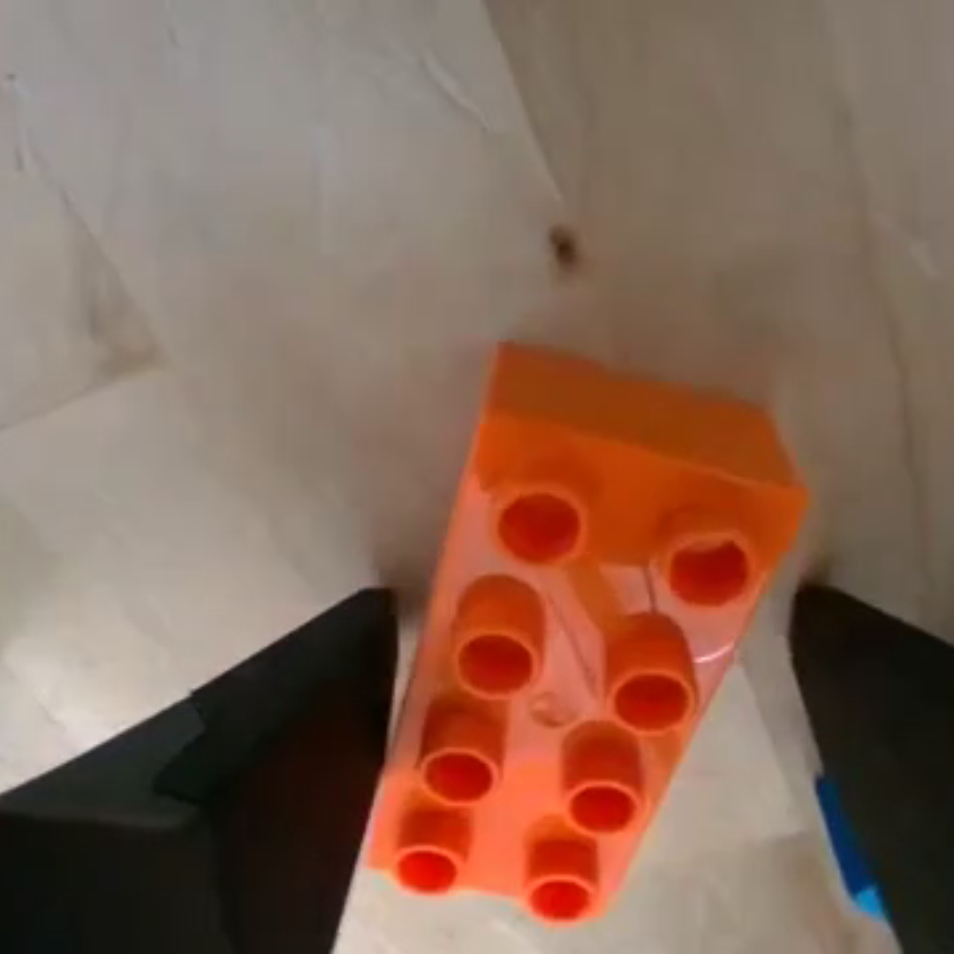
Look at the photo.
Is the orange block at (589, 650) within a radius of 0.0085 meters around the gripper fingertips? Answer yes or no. no
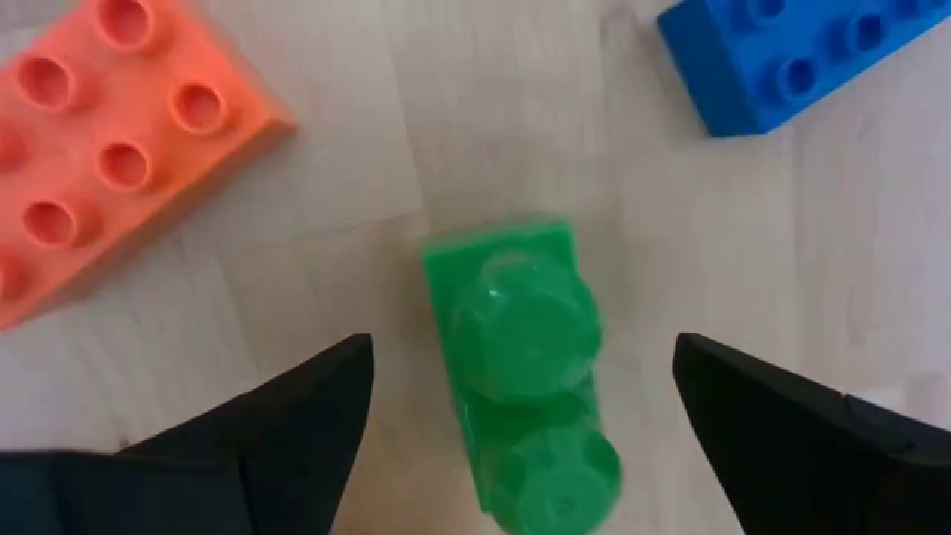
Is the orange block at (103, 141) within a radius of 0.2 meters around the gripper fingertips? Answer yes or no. yes
